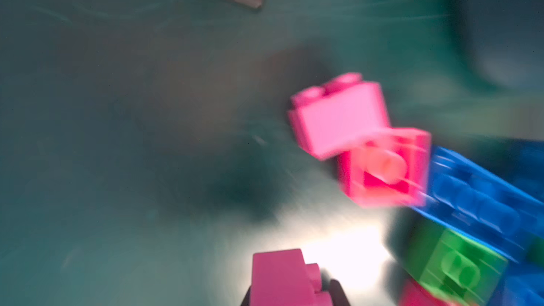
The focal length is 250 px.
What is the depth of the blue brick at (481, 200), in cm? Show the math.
Physical span ≈ 3.3 cm
Endpoints: (464, 235), (494, 175)
Apparent span = √((494 - 464)² + (235 - 175)²) = 67 px
Depth = focal length · physical span / apparent span = 250 · 3.3 / 67 = 12.3 cm
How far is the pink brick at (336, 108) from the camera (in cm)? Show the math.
Physical span ≈ 3.0 cm
Endpoints: (326, 83), (352, 147)
Apparent span = √((352 - 326)² + (147 - 83)²) = 69 px
Depth = focal length · physical span / apparent span = 250 · 3.0 / 69 = 10.9 cm
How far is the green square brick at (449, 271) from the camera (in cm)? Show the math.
Physical span ≈ 3.3 cm
Endpoints: (437, 297), (465, 237)
Apparent span = √((465 - 437)² + (297 - 237)²) = 66 px
Depth = focal length · physical span / apparent span = 250 · 3.3 / 66 = 12.5 cm
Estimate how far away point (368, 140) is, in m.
0.116
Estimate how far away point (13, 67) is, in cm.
10.8
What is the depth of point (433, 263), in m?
0.130
